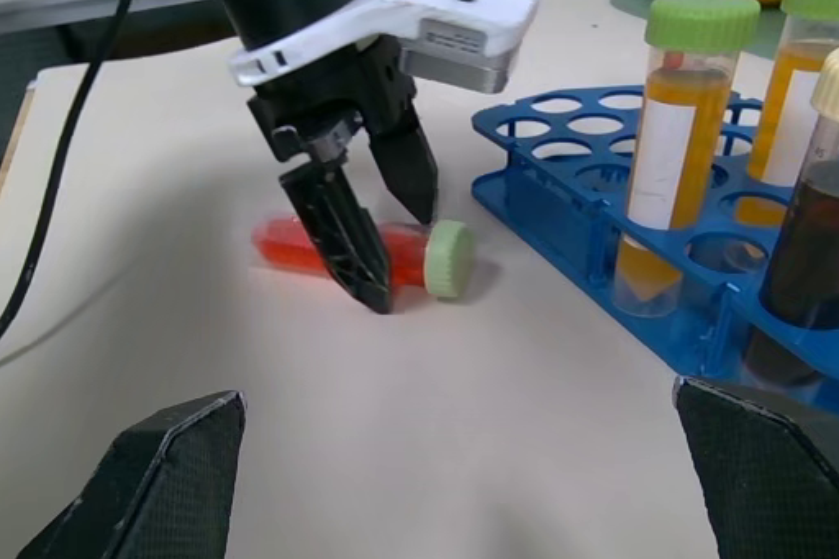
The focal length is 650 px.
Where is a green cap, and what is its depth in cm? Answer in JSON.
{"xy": [690, 20], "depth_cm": 20.7}
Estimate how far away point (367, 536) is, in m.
0.197
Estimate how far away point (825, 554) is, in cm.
6.6
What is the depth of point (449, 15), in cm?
21.9
